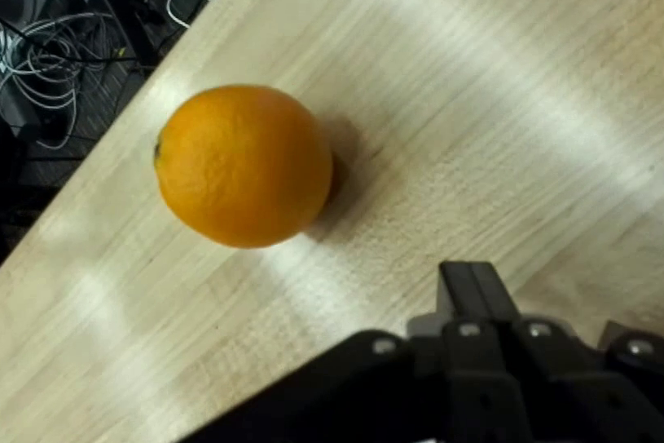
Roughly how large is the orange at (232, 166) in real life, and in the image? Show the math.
Actual size ~ 5.7 cm
Opposite edges: (154, 166), (334, 166)
Apparent size = 334 - 154 = 180 px
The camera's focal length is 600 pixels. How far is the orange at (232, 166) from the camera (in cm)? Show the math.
Distance from the camera = focal length * actual size / apparent size = 600 * 5.7 / 180 = 19.0 cm
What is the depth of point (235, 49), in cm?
24.8
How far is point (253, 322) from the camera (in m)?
0.24
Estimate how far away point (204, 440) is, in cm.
9.2
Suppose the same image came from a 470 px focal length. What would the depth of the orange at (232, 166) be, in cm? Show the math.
Distance from the camera = focal length * actual size / apparent size = 470 * 5.7 / 180 = 14.9 cm
